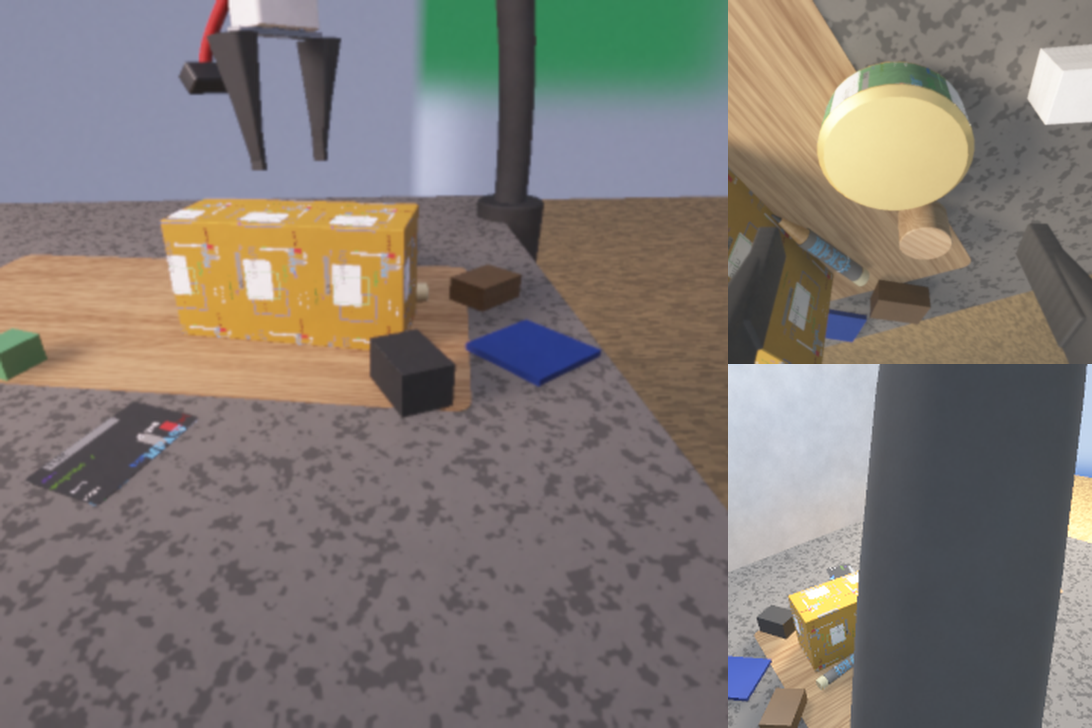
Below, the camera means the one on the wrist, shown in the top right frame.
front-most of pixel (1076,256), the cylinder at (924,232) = The cylinder at (924,232).
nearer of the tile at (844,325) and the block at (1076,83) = The block.
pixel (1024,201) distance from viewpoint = 253mm.
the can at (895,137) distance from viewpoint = 162mm.
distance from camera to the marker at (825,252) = 261mm.
